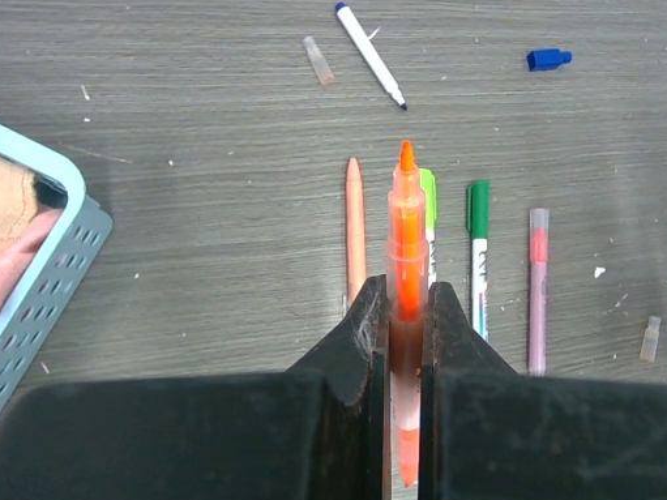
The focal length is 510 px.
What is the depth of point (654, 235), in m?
0.398
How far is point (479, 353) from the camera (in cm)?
9.2
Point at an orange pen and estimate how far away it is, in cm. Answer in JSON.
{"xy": [406, 247], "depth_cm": 10.7}
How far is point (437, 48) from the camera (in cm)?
37.6
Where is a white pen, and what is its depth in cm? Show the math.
Position in the image: (346, 17)
Edges: (338, 4), (403, 108)
Apparent size = √((403 - 338)² + (108 - 4)²) = 123 px
Physical size ≈ 8.5 cm
Depth = focal length × physical size / apparent size = 510 × 8.5 / 123 = 35.2 cm
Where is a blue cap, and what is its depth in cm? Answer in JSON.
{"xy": [546, 58], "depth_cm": 38.4}
